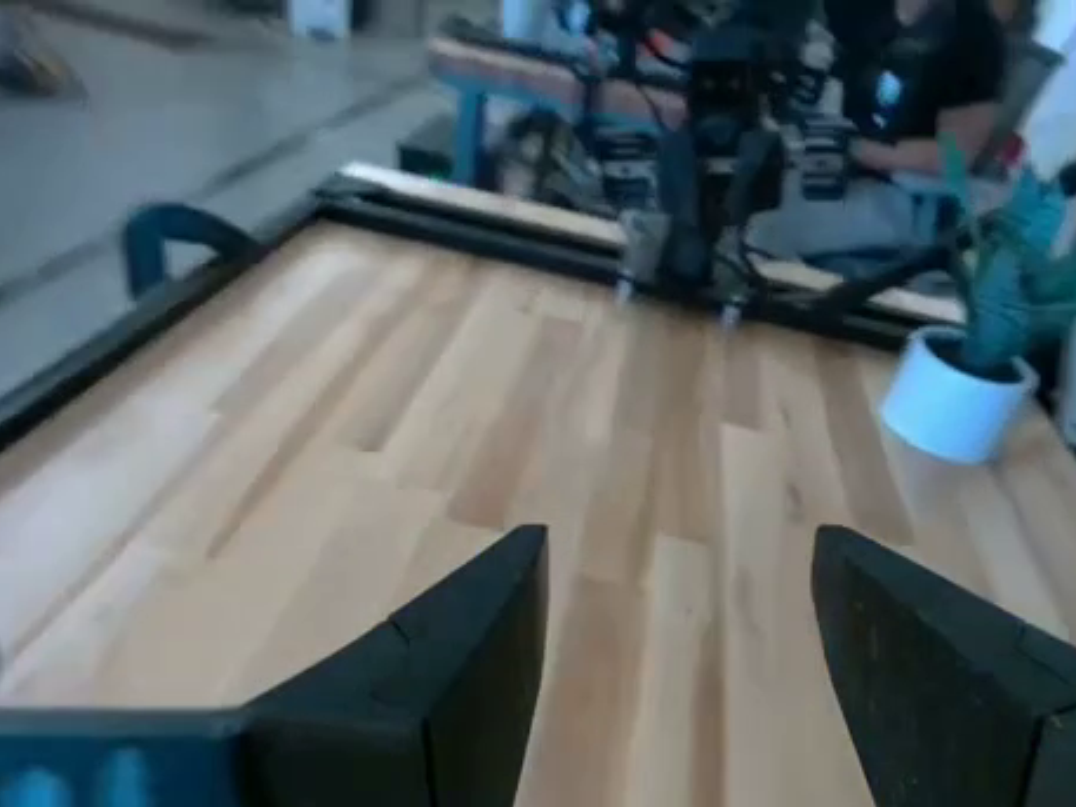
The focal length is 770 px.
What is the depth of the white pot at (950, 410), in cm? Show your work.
Real span ≈ 9.6 cm
Edge pixels: (899, 368), (1011, 424)
Span in the image = √((1011 - 899)² + (424 - 368)²) = 125 px
Depth = focal length · real span / span in the image = 770 · 9.6 / 125 = 59.1 cm
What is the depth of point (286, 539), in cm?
40.8
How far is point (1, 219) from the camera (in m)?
2.341
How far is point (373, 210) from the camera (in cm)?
76.2
